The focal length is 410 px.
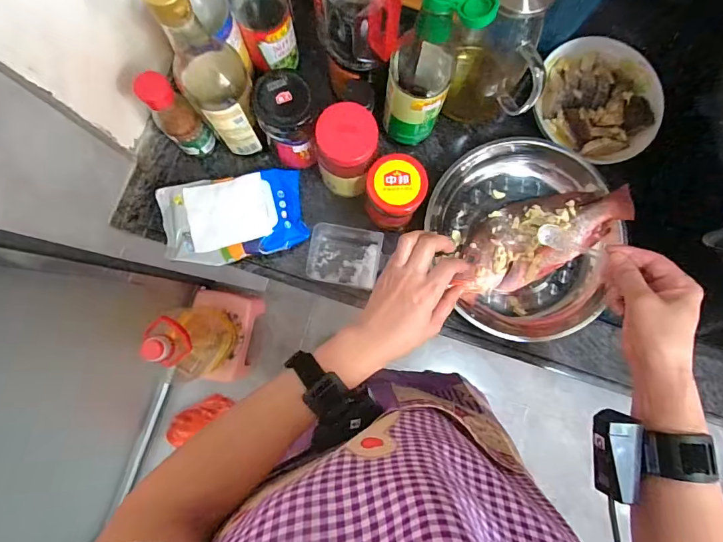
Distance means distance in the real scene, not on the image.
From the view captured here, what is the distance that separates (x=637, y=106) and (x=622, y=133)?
0.143 ft

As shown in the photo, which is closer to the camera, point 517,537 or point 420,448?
point 517,537

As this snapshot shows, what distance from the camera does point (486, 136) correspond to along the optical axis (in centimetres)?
57.5

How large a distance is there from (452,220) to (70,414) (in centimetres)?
88.3

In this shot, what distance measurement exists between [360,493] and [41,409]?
0.851 m

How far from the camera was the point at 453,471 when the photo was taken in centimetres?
29.3

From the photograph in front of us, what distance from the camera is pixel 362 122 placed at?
437 mm

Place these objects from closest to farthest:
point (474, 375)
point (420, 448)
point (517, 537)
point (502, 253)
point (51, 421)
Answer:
point (517, 537)
point (420, 448)
point (502, 253)
point (51, 421)
point (474, 375)

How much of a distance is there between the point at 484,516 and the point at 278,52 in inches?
19.96

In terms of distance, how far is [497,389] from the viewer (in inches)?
53.01

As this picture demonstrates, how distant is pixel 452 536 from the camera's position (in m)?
0.198

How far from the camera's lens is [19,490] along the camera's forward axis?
2.605ft

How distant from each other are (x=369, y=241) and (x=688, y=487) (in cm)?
39.6

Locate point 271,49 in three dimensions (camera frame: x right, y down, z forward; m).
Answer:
(-0.104, -0.258, 0.486)

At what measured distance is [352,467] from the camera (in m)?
0.284

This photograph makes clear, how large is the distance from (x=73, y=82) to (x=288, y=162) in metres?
0.220

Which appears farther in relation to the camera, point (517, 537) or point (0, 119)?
point (0, 119)

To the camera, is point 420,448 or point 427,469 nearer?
point 427,469

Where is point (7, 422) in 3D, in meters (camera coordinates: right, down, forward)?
(-0.628, 0.270, 0.762)

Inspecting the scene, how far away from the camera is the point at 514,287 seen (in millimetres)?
506

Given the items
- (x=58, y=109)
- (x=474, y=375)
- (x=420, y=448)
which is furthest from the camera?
(x=474, y=375)

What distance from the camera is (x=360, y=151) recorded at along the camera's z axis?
43.7 cm

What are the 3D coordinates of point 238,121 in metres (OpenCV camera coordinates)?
(-0.131, -0.160, 0.448)
